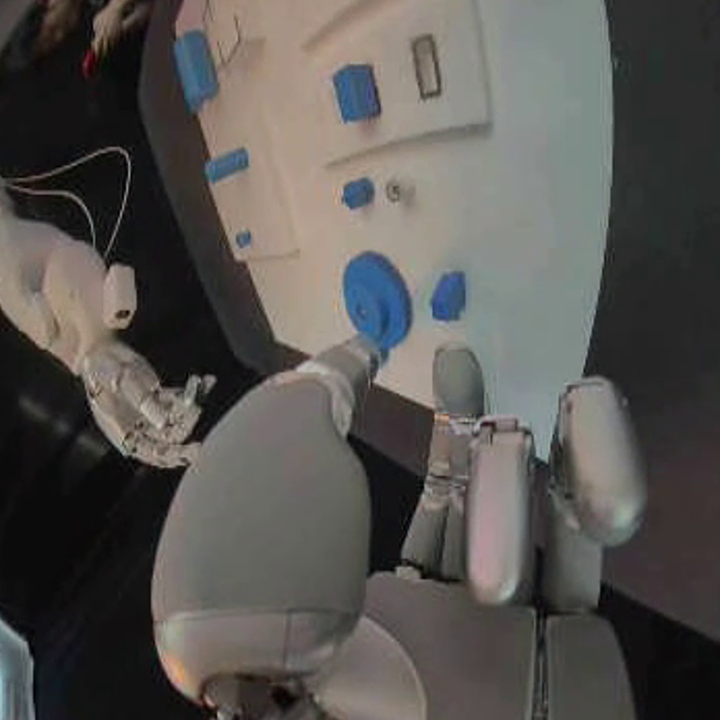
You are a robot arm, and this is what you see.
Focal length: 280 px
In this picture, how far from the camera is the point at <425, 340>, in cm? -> Its depth is about 20.1 cm.
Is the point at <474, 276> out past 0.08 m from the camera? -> Yes.
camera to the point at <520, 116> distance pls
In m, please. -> The point at <520, 116> sits about 0.092 m away.
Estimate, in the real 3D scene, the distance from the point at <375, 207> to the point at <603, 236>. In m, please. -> My estimate is 0.130 m.
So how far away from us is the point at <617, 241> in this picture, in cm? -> 8.6 cm.
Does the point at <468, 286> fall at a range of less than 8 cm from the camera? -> No.
